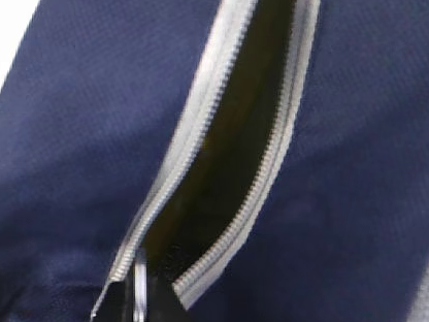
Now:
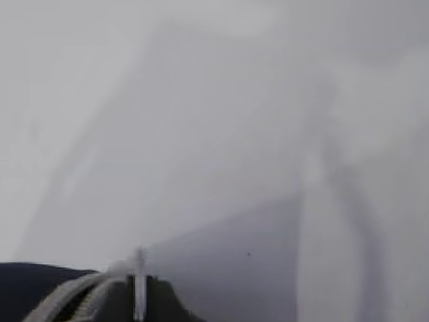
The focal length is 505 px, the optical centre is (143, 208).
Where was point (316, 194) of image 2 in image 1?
out of view
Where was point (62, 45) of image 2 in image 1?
out of view
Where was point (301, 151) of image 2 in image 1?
out of view
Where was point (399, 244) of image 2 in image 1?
out of view
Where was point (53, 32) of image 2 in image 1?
out of view
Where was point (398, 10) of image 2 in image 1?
out of view
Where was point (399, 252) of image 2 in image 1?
out of view
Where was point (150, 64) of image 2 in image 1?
out of view
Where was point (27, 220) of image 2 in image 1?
out of view
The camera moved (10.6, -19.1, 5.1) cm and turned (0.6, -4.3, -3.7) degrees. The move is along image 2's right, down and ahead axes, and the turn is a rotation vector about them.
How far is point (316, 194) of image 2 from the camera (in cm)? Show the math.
Same point in image 1: out of view, so can't triangulate
Depth by eye ≈ 29.4 cm
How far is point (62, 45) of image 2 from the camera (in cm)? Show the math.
Same point in image 1: out of view, so can't triangulate
Depth by eye ≈ 37.2 cm
